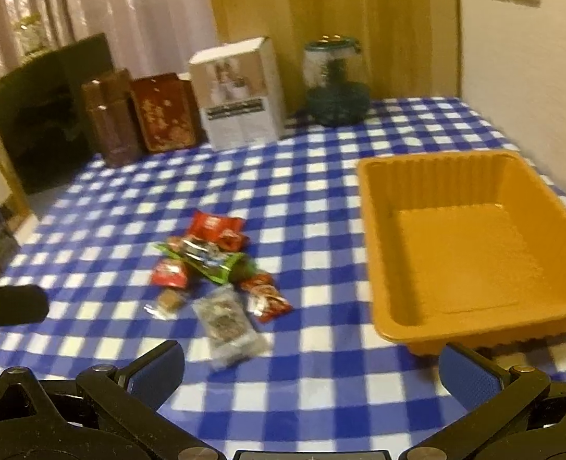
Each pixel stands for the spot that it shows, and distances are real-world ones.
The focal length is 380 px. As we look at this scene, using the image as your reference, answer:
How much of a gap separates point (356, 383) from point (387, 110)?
61.8 cm

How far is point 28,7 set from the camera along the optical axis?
1326 millimetres

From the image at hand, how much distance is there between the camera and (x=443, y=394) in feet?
0.870

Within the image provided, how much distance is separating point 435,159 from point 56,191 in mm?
1052

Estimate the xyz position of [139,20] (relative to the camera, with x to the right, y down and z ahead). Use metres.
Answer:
(-0.626, -0.903, 1.433)

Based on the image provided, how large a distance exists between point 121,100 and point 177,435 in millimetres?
779

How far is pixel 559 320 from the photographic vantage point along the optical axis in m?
0.247

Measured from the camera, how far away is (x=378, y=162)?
45.1cm

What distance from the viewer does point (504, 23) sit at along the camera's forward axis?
0.512 meters

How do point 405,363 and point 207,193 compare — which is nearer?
point 405,363

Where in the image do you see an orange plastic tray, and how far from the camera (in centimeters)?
(485, 250), 38.7 centimeters

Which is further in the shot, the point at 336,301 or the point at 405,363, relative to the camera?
the point at 336,301

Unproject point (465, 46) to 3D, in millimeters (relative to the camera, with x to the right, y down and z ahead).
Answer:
(376, -394, 694)

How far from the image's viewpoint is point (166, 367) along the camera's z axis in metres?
0.105

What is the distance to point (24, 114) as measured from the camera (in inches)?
35.18

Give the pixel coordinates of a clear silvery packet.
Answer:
[230,326]

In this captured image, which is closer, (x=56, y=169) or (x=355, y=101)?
(x=355, y=101)

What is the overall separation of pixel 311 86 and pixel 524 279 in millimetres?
520

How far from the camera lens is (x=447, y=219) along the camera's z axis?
0.442 meters
